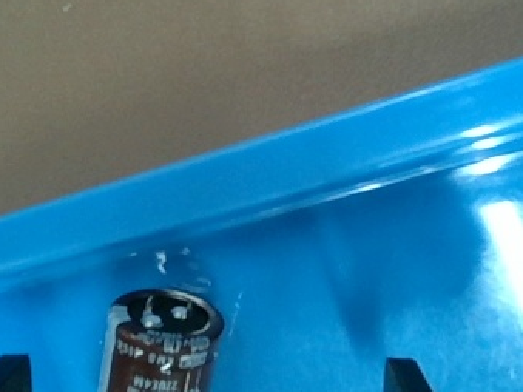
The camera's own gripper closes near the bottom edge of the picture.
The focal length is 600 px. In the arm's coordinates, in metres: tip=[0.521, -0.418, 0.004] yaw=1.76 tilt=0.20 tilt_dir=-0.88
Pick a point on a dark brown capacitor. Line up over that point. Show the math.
Dark brown capacitor: at (164, 331)
Going straight down, the gripper lands at: (208, 390)
Offset right in the image ≈ -0.006 m
Offset up in the image ≈ 0.025 m
Image right, in the arm's axes = (cos(yaw), sin(yaw)) = (cos(1.76), sin(1.76)) = (-0.188, 0.982)
Image up, in the arm's axes = (-sin(yaw), cos(yaw)) = (-0.982, -0.188)
Move = offset right × image right + offset up × image up = -0.006 × (-0.188, 0.982) + 0.025 × (-0.982, -0.188) = (-0.023, -0.011) m
New position = tip + move = (0.521, -0.418) + (-0.023, -0.011) = (0.498, -0.429) m
Distance to move = √((-0.023)² + (-0.011)²) = 0.025 m
Lined up before the move (within 0.02 m)? 0.025 ≥ 0.02, so no
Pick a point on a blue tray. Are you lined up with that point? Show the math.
Blue tray: at (516, 226)
Going straight down, the gripper lands at: (208, 390)
Offset right in the image ≈ 0.078 m
Offset up in the image ≈ 0.047 m
Image right, in the arm's axes = (cos(yaw), sin(yaw)) = (cos(1.76), sin(1.76)) = (-0.188, 0.982)
Image up, in the arm's axes = (-sin(yaw), cos(yaw)) = (-0.982, -0.188)
Move = offset right × image right + offset up × image up = 0.078 × (-0.188, 0.982) + 0.047 × (-0.982, -0.188) = (-0.061, 0.068) m
New position = tip + move = (0.521, -0.418) + (-0.061, 0.068) = (0.460, -0.350) m
Distance to move = √((-0.061)² + 0.068²) = 0.091 m
Lined up (within 0.02 m)? 0.091 ≥ 0.02, so no
